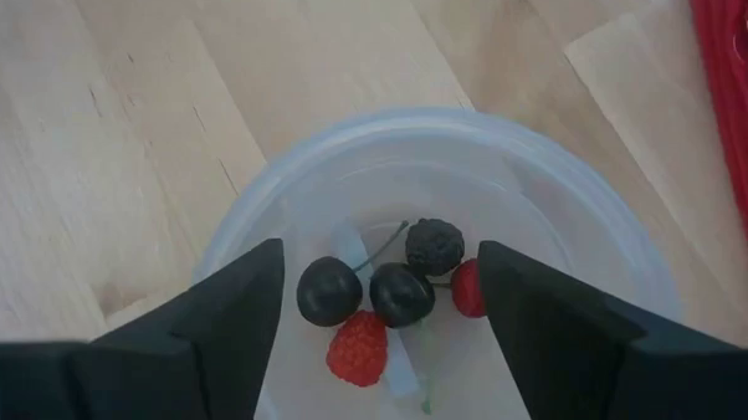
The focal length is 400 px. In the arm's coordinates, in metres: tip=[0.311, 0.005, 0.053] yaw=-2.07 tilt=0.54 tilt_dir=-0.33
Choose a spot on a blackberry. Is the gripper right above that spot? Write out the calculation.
Blackberry: at (434, 245)
Going straight down, the gripper lands at: (389, 263)
Gap right in the image: about 0.017 m
Gap up in the image: about 0.007 m
Image right, in the arm's axes = (cos(yaw), sin(yaw)) = (cos(-2.07), sin(-2.07)) = (-0.479, -0.878)
Image up, in the arm's axes = (-sin(yaw), cos(yaw)) = (0.878, -0.479)
Move = gap right * image right + gap up * image up = 0.017 * (-0.479, -0.878) + 0.007 * (0.878, -0.479) = (-0.002, -0.018) m
Goal = tip + move = (0.311, 0.005) + (-0.002, -0.018) = (0.309, -0.013) m
Length of the move = sqrt((-0.002)^2 + (-0.018)^2) = 0.018 m
Lined up (within 0.02 m)? 0.018 < 0.02, so yes
